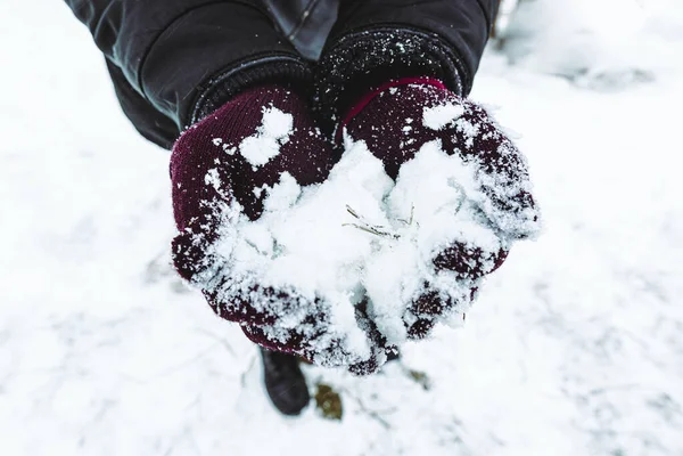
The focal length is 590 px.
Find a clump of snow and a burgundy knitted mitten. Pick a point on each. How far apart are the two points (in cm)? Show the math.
Clump of snow: pixel (362, 241), depth ≈ 34.7 cm
Burgundy knitted mitten: pixel (239, 190), depth ≈ 34.3 cm
Gap in the image plane ≈ 7.8 cm
Depth gap = 34.7 − 34.3 = 0.4 cm
Straight-line distance = √(gap in the image plane² + depth gap²) = √(7.8² + 0.4²) = 7.8 cm
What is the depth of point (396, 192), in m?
0.363
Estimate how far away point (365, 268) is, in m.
0.345
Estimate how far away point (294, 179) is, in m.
0.355
